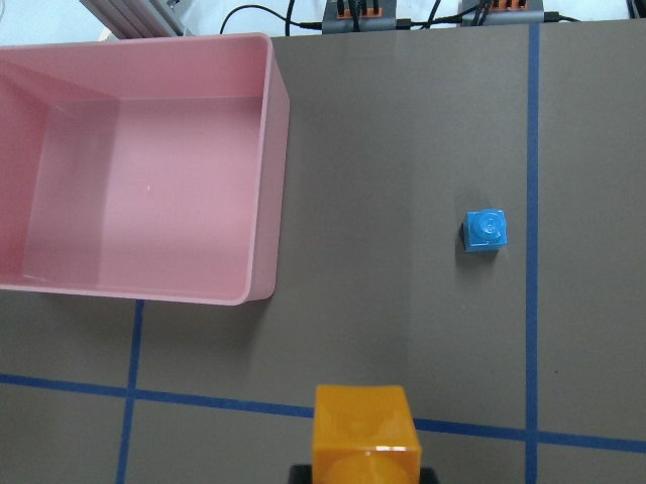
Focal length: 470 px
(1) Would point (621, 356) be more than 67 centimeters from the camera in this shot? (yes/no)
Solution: No.
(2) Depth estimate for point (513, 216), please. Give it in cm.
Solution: Estimated at 44.8 centimeters.
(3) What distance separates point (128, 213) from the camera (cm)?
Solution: Its depth is about 52.0 centimeters.
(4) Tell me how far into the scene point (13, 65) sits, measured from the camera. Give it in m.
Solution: The depth is 0.492 meters.
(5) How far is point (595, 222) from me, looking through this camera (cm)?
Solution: Roughly 43.4 centimeters.
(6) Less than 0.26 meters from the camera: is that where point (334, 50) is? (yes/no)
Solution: No.
